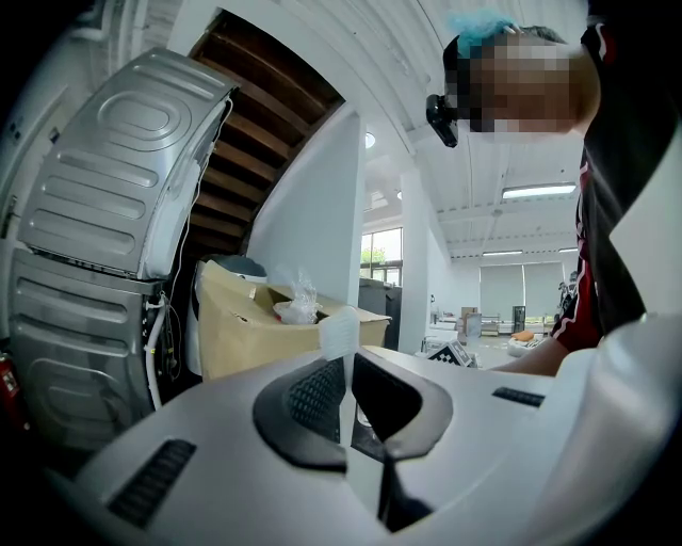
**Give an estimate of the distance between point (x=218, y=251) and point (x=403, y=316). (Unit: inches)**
Approximately 91.1 in

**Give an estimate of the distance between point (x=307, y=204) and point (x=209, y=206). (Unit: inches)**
Approximately 44.6 in

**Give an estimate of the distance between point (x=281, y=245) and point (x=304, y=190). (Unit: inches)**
Approximately 21.4 in

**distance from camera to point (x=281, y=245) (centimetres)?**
Approximately 139.3 cm

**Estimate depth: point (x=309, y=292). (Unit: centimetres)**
Approximately 52.4 cm

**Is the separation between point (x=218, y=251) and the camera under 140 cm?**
No

